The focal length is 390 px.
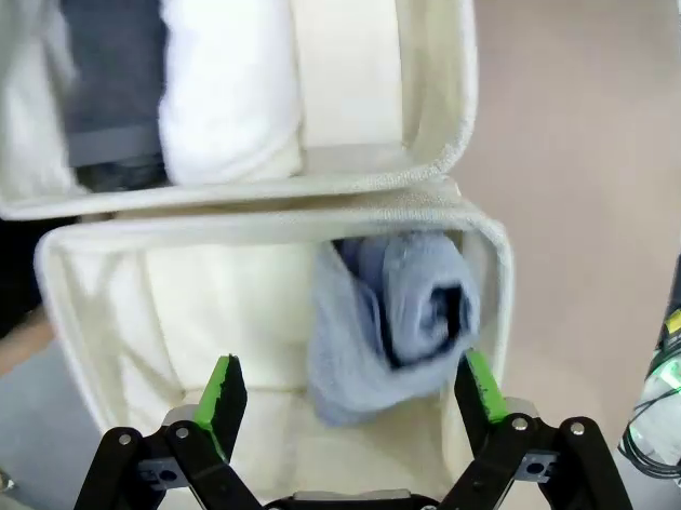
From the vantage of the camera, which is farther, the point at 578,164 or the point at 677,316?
the point at 677,316

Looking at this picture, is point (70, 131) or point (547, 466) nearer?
point (547, 466)

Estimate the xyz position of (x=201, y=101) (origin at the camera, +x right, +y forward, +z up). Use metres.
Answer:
(-0.079, 0.201, 0.087)

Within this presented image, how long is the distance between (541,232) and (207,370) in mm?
332

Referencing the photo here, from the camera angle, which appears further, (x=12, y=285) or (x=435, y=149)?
(x=12, y=285)

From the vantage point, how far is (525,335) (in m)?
0.338

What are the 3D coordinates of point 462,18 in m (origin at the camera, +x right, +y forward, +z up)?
(0.051, 0.139, 0.100)

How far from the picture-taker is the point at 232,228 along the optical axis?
18.6 centimetres

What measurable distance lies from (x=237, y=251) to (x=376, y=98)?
6.39 inches

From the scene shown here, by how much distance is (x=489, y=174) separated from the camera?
0.291 meters

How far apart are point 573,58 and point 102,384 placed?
468 millimetres

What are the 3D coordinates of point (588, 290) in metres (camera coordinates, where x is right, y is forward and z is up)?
(0.237, 0.321, -0.033)

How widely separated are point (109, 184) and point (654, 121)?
1.499 feet

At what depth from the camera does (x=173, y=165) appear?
8.54 inches

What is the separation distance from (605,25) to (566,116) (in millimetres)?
100

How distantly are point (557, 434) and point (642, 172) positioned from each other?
1.046 feet

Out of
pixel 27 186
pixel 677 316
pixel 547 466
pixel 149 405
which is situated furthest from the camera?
pixel 677 316

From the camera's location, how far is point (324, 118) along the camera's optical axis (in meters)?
0.276

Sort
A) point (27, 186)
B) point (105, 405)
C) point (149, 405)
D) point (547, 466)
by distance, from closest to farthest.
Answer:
point (547, 466) → point (27, 186) → point (105, 405) → point (149, 405)

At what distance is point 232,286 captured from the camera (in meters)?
0.323

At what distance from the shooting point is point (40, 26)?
0.613ft

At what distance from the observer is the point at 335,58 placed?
10.26 inches

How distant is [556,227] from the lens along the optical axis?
302 mm
